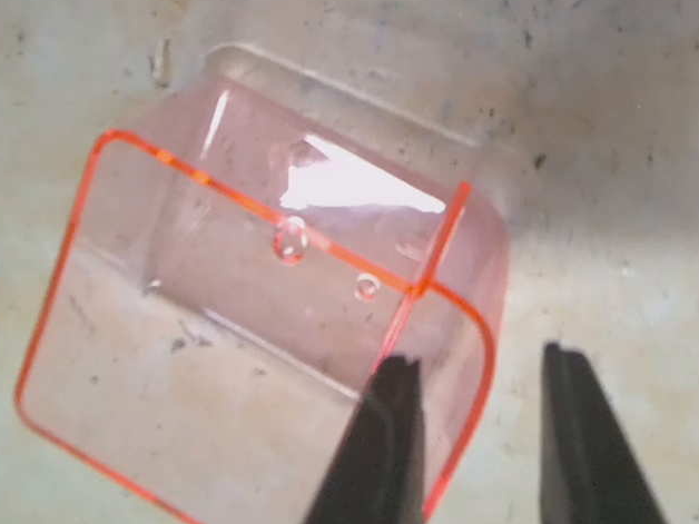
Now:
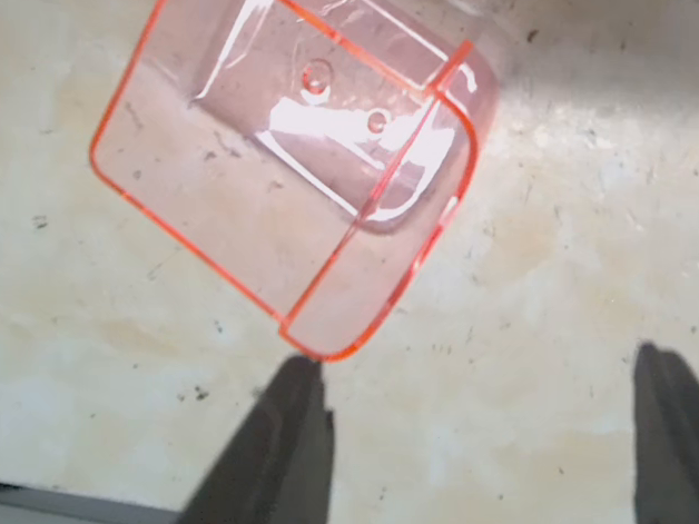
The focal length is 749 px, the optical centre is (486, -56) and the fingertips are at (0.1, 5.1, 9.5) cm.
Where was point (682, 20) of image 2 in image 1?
out of view
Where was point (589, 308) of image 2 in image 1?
[648, 464]
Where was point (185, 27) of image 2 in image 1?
[126, 203]
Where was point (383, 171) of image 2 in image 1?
[383, 339]
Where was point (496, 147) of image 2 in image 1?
[515, 294]
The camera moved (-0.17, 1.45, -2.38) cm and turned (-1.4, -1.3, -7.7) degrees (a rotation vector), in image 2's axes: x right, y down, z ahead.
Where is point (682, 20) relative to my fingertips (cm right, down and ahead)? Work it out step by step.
Same point in image 1: out of view, so can't triangulate
Estimated depth ~ 14.2 cm
Right of the camera = (x - centre x) * depth / focal length = (682 - 486) * 14.2 / 749 = 3.7 cm
Down from the camera = (y - centre y) * depth / focal length = (20 - (-56)) * 14.2 / 749 = 1.4 cm
Offset = (right, down, depth) - fingertips = (3.7, 1.4, 14.2) - (0.1, 5.1, 9.5) = (3.6, -3.7, 4.7) cm
Is that point where the fingertips would close? no
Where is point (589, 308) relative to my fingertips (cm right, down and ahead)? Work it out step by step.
Same point in image 1: (648, 464)
Lens distortion: small
Without the rotation = (648, 464) rotated by (1.4, 1.3, 7.7) degrees = (594, 457)
Parallax in y = 457 - 308 = 149 px
Pixels from centre = 457 - (-56) = 513 px
Depth = (focal length * move down - pixels from centre * move ahead) / parallax = (749 * 1.45 - 513 * (-2.38)) / 149 = (1086.05 - (-1220.94)) / 149 = 2306.99 / 149 = 15.5 cm
Right of the camera ~ 2.1 cm
Down from the camera ~ 7.0 cm
Offset = (right, down, depth) - fingertips = (2.1, 7.0, 15.5) - (0.1, 5.1, 9.5) = (2.0, 1.9, 6.0) cm
Is that point where the fingertips would close? no
